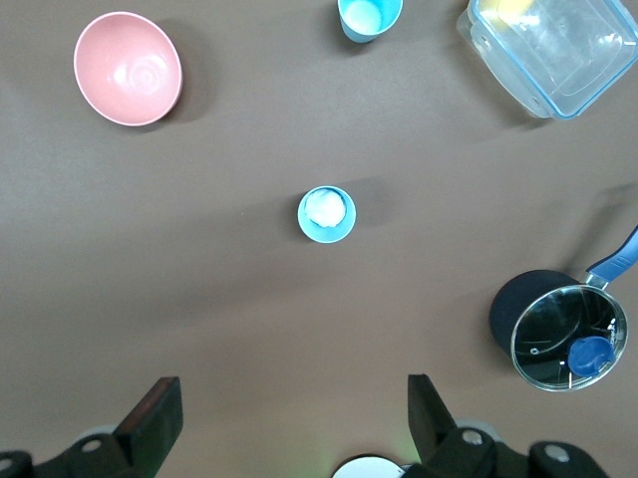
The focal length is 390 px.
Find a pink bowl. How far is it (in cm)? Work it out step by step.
Position in the image: (127, 67)
Endpoints: (91, 105), (164, 32)
Size in pixels = √((164 - 91)² + (105 - 32)²) = 103 px
Physical size ≈ 13.5 cm
Depth = focal length · physical size / size in pixels = 390 · 13.5 / 103 = 51.1 cm
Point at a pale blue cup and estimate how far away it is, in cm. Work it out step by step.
Position in the image: (322, 234)
Endpoints: (298, 214), (355, 214)
Size in pixels = 355 - 298 = 57 px
Physical size ≈ 8.2 cm
Depth = focal length · physical size / size in pixels = 390 · 8.2 / 57 = 56.1 cm
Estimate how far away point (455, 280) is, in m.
0.620
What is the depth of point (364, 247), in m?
0.604
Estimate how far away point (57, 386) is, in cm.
65.3
